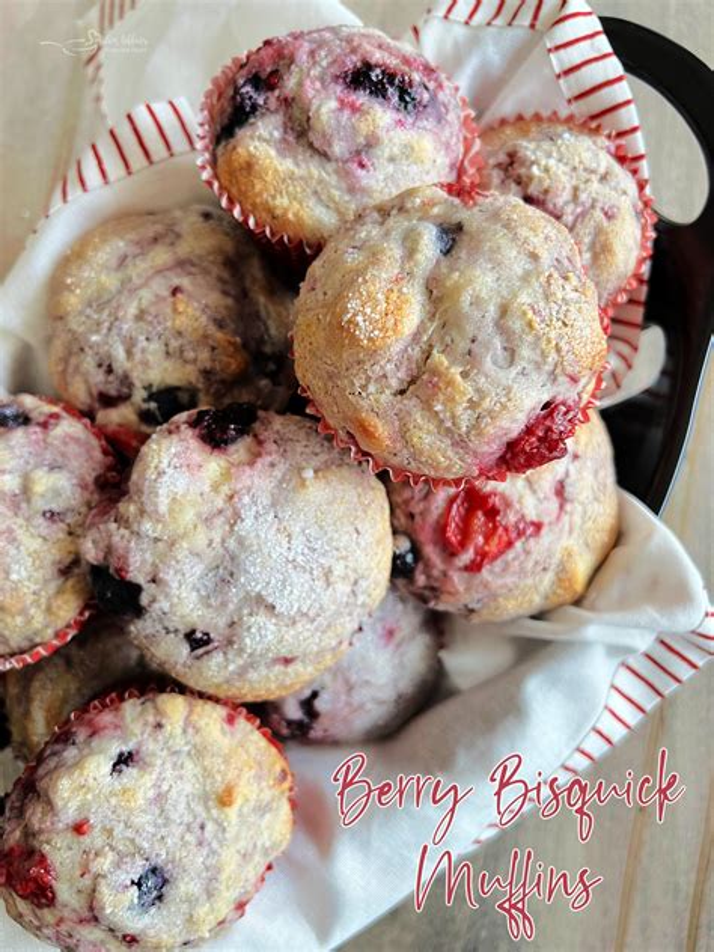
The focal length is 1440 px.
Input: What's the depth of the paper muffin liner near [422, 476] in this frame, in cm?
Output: 34.1 cm
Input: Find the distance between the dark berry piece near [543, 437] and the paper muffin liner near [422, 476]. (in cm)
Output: 3.1 cm
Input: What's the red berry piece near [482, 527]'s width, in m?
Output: 0.022 m
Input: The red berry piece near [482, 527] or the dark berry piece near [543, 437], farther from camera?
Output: the red berry piece
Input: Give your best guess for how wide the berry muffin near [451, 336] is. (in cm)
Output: 7.1 cm
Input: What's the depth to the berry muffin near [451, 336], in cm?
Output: 32.4 cm
